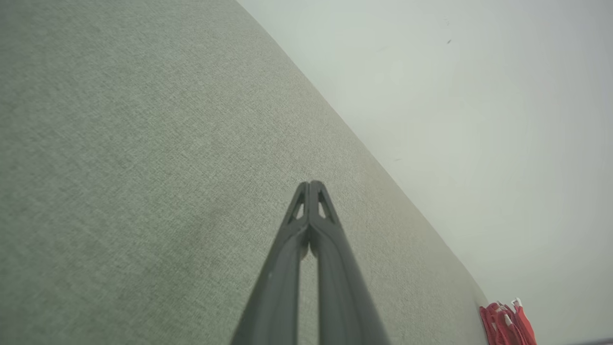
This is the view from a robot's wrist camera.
### In this picture, how far from the camera is point (271, 159), in meters? Roughly is fine. Just the number.
0.23

### Compare the depth of point (121, 213) and point (426, 177). Which is farther?
point (426, 177)

### I need to know: is point (96, 162) over 0.3 m from the camera? (Y/N)
N

